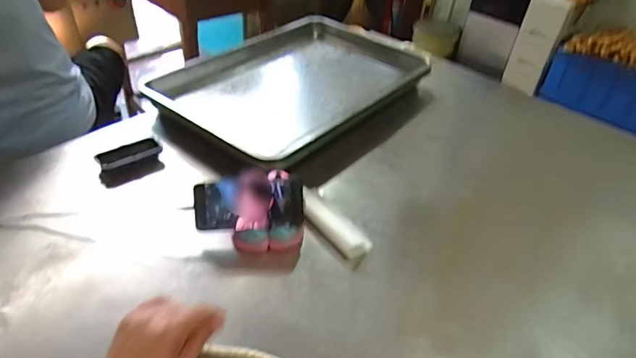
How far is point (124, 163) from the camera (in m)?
0.755
